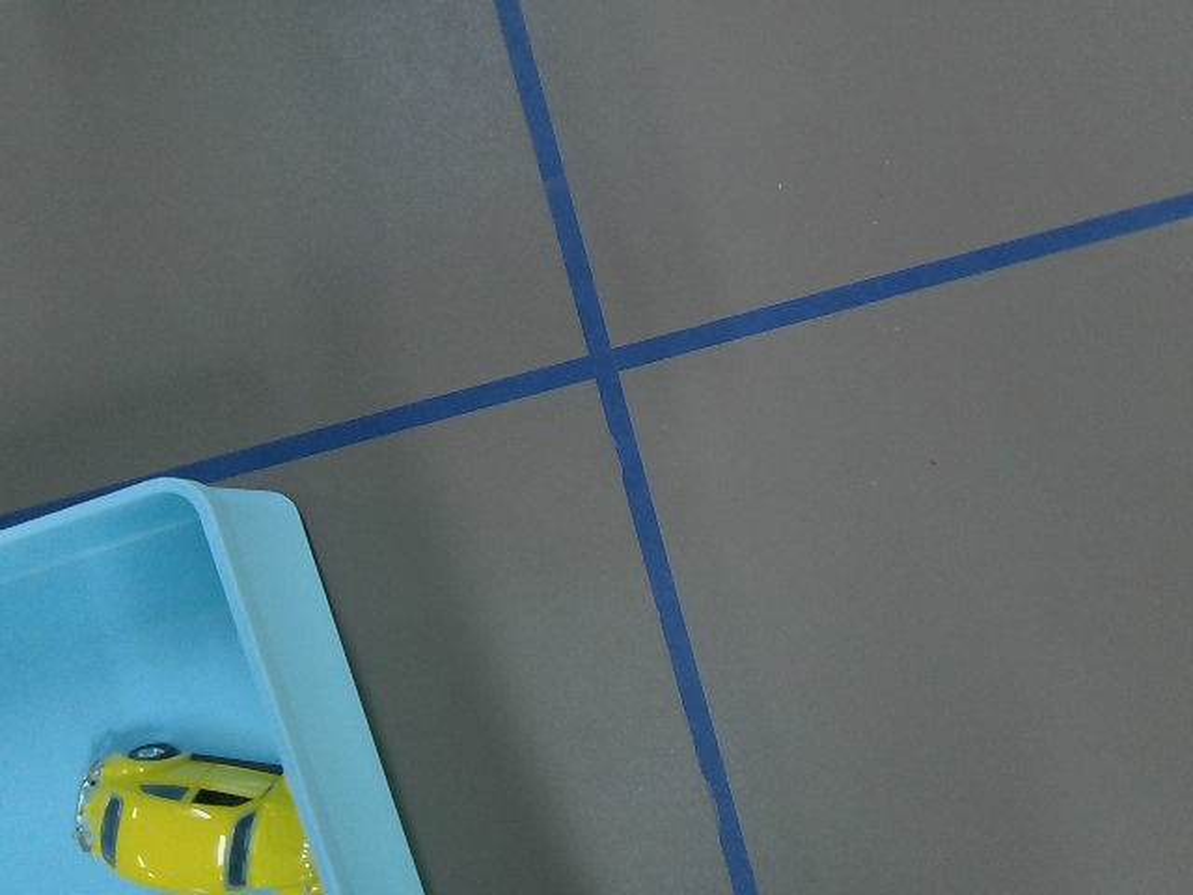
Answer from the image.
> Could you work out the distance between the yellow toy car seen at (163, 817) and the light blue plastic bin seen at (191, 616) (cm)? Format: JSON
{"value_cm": 8.0}
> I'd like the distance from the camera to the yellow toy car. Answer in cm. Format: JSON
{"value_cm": 33.5}
